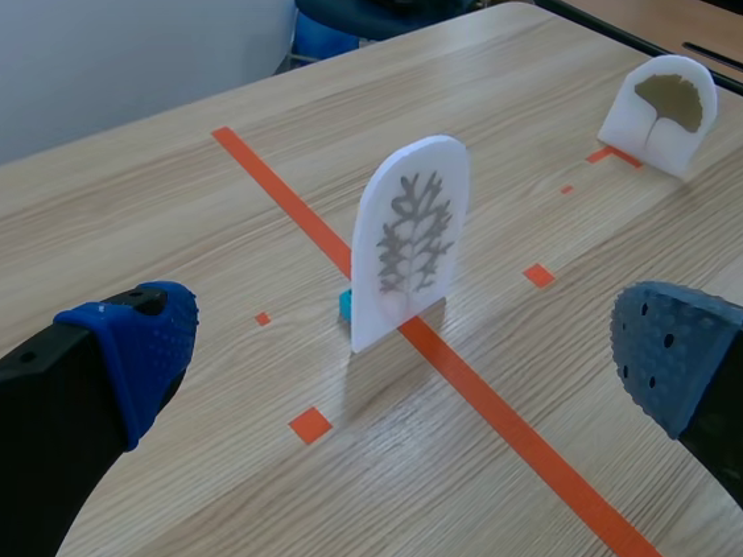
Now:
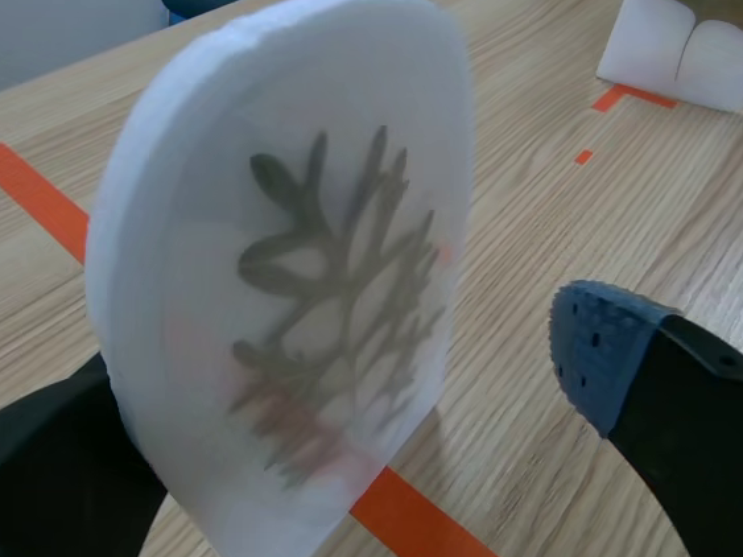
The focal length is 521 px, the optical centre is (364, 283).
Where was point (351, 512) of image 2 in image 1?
[398, 328]
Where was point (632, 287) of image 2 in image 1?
[565, 263]
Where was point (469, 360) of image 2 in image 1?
[467, 281]
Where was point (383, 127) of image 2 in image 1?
[435, 171]
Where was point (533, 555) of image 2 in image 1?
[474, 358]
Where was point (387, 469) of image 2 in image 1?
[417, 316]
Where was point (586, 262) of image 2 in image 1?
[545, 246]
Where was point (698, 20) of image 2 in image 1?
[658, 116]
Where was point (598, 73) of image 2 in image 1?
[598, 136]
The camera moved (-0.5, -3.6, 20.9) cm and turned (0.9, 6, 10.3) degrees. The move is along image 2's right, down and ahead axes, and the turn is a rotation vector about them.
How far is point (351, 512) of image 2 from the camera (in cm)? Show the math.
Same point in image 1: (398, 328)
Lens distortion: small
Without the rotation = (398, 328) rotated by (-0.9, -6, -10.3) degrees = (352, 334)
Parallax in y = 334 − 512 = -178 px
Pixels from centre = 334 − 283 = 51 px
Depth = (focal length × move down − pixels from centre × move ahead) / parallax = (521 × (-3.6) − 51 × 20.9) / (-178) = (-1875.6 − 1065.9) / (-178) = -2941.5 / (-178) = 16.5 cm
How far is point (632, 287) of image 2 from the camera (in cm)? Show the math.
Same point in image 1: (565, 263)
Lens distortion: small
Without the rotation = (565, 263) rotated by (-0.9, -6, -10.3) degrees = (499, 242)
Parallax in x = 499 − 632 = -133 px
Pixels from centre = 499 − 364 = 135 px
Depth = (focal length × move right − pixels from centre × move ahead) / parallax = (521 × (-0.5) − 135 × 20.9) / (-133) = (-260.5 − 2821.5) / (-133) = -3082 / (-133) = 23.2 cm
